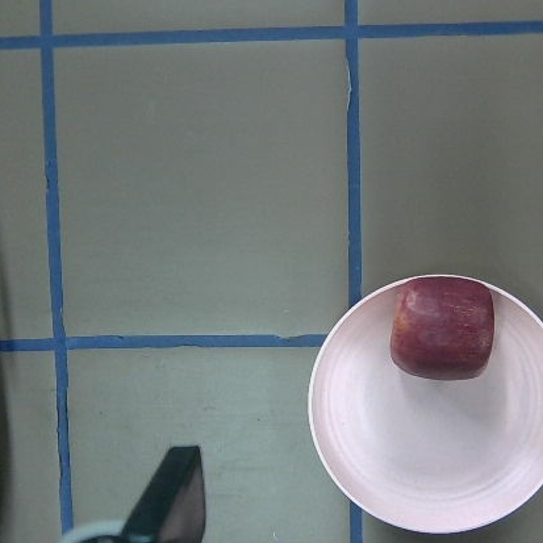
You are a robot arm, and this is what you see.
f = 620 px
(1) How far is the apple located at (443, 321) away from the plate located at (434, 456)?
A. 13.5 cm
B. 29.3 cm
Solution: A. 13.5 cm
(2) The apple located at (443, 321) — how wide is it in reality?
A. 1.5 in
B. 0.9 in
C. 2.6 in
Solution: C. 2.6 in
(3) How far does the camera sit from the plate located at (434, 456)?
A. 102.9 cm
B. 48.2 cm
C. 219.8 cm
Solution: B. 48.2 cm
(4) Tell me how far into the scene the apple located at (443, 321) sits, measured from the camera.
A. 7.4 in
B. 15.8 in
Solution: B. 15.8 in
